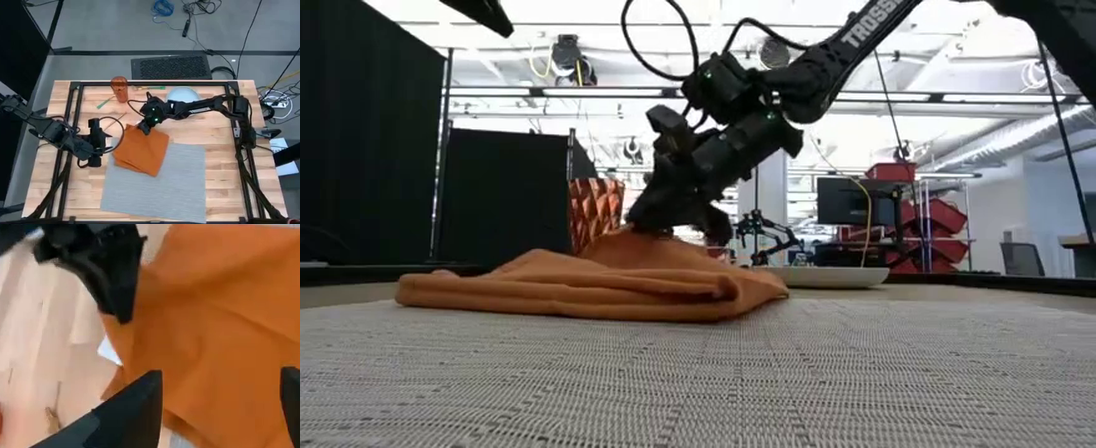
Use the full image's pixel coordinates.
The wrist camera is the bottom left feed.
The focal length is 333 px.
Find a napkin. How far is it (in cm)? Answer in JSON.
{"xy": [251, 344], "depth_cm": 32.5}
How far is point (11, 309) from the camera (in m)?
0.451
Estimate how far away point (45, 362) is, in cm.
40.2
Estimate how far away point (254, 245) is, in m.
0.371
